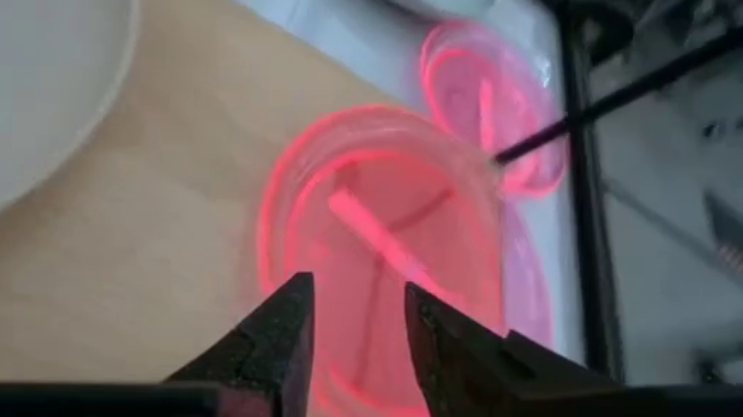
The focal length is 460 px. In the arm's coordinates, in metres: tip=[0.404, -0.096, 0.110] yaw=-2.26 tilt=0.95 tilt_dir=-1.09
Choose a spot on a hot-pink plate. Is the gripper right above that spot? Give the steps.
Hot-pink plate: at (384, 249)
Spot straight below the gripper: (247, 343)
Gap right in the picture ~ 0.060 m
Gap up in the picture ~ 0.047 m
Picture right, in the arm's axes = (cos(yaw), sin(yaw)) = (cos(-2.26), sin(-2.26)) = (-0.636, -0.772)
Picture up, in the arm's axes = (-sin(yaw), cos(yaw)) = (0.772, -0.636)
Move = gap right * picture right + gap up * picture up = 0.060 * (-0.636, -0.772) + 0.047 * (0.772, -0.636) = (-0.002, -0.076) m
Target = tip + move = (0.404, -0.096) + (-0.002, -0.076) = (0.402, -0.172) m
Distance to move = sqrt((-0.002)**2 + (-0.076)**2) = 0.076 m
Lined up (within 0.02 m)? 0.076 >= 0.02, so no
